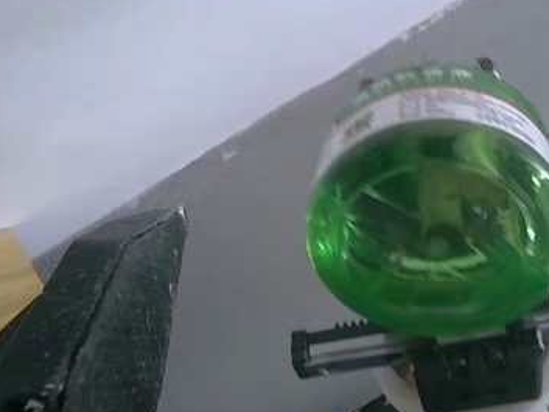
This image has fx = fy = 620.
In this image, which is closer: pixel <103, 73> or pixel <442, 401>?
pixel <442, 401>

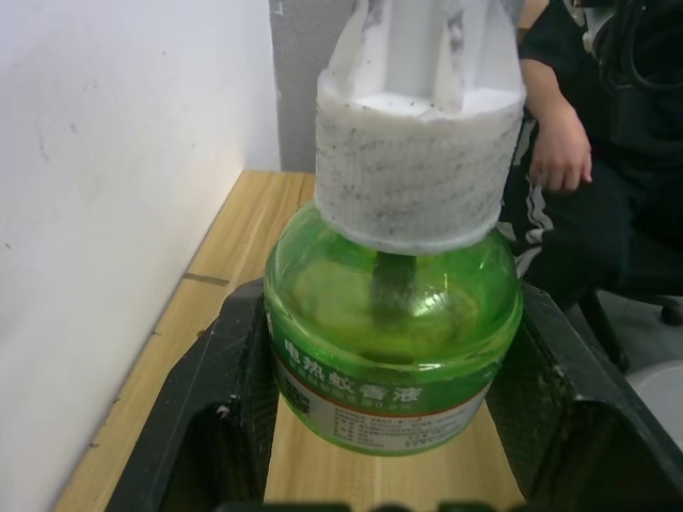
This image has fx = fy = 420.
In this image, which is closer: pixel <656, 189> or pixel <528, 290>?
pixel <528, 290>

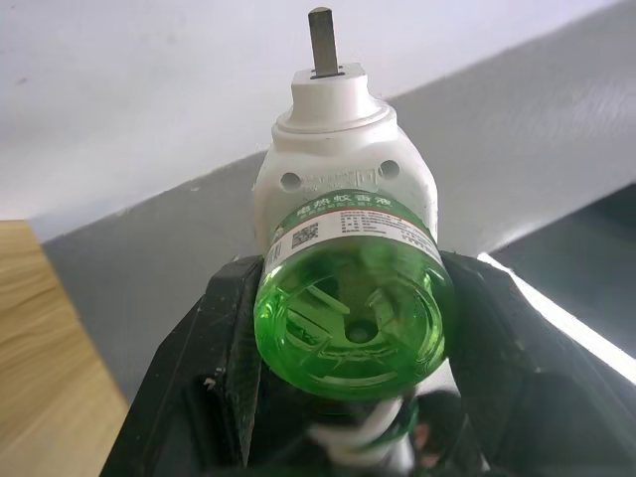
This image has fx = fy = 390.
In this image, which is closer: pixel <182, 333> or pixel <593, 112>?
pixel <182, 333>

